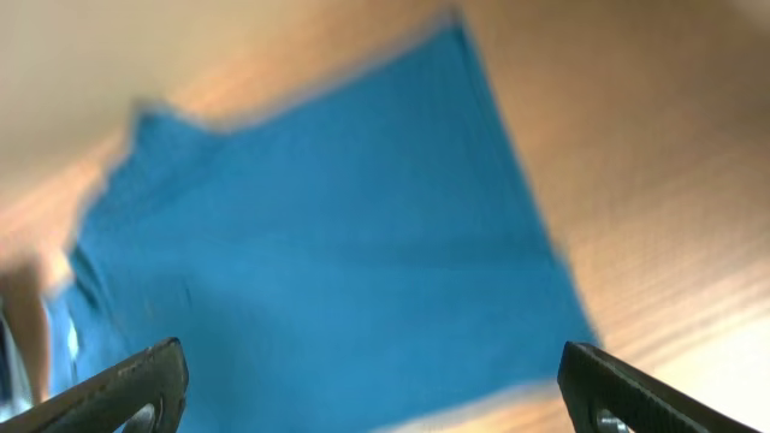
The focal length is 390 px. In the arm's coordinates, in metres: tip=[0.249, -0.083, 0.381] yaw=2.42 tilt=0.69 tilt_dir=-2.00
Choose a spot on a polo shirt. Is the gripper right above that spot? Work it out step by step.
Polo shirt: pixel (325, 241)
Spot straight below the gripper: (456, 316)
Offset right in the picture: about -0.174 m
Offset up in the picture: about 0.097 m
Picture right, in the arm's axes = (cos(yaw), sin(yaw)) = (cos(2.42), sin(2.42)) = (-0.751, 0.661)
Picture up, in the arm's axes = (-sin(yaw), cos(yaw)) = (-0.661, -0.751)
Move = offset right * picture right + offset up * picture up = -0.174 * (-0.751, 0.661) + 0.097 * (-0.661, -0.751) = (0.067, -0.188) m
Target = tip + move = (0.249, -0.083) + (0.067, -0.188) = (0.316, -0.271) m
Distance to move = sqrt(0.067^2 + (-0.188)^2) = 0.200 m
Lined up (within 0.02 m)? 0.200 >= 0.02, so no
